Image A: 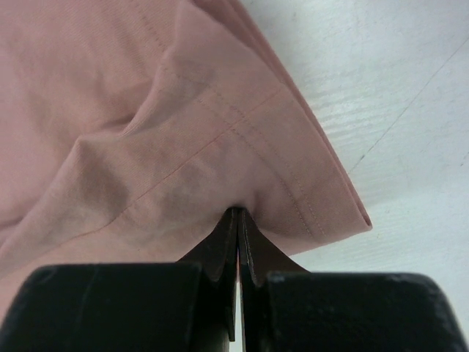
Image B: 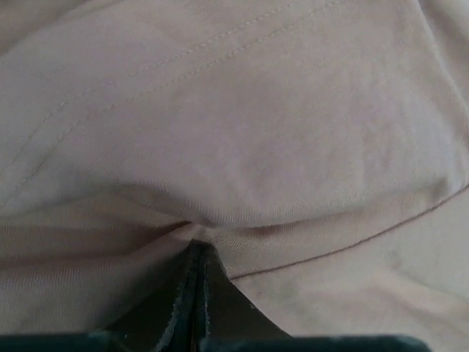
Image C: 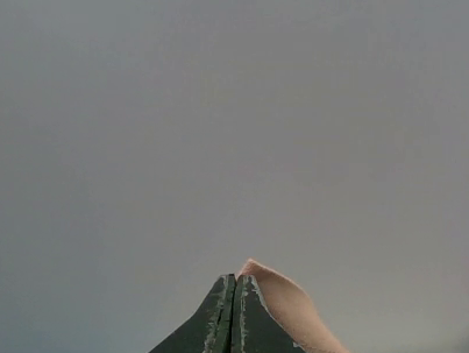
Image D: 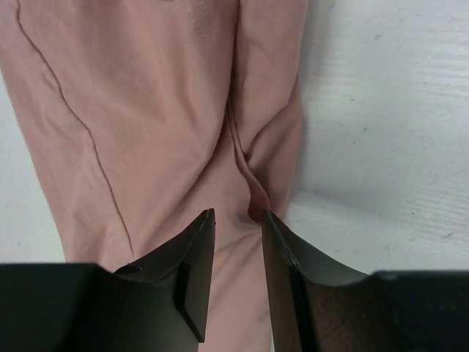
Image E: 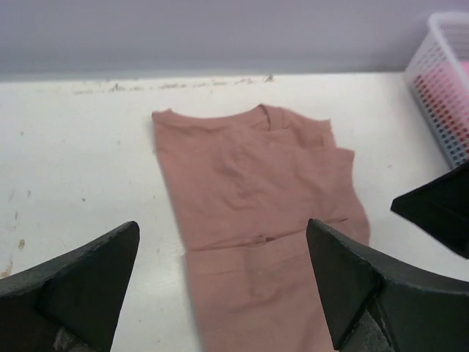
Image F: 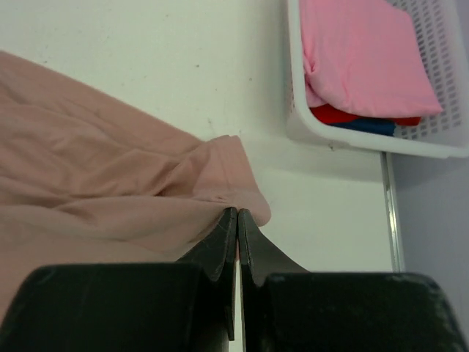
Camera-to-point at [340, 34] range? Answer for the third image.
66.2 cm
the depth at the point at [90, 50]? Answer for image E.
36.5 cm
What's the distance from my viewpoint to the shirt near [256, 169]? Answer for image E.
38.5 cm
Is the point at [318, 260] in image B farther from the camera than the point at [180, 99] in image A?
Yes
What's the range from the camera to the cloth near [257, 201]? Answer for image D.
16.8 cm
